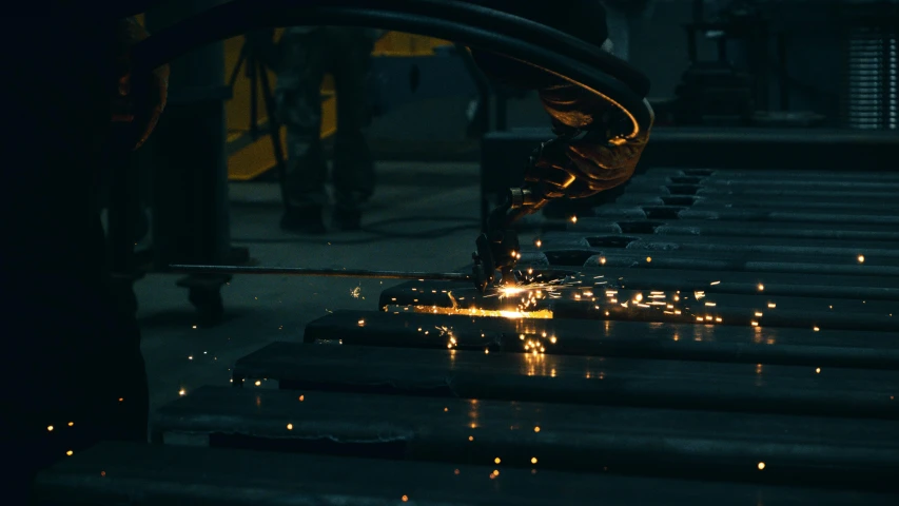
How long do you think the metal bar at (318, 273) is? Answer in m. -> 0.55 meters
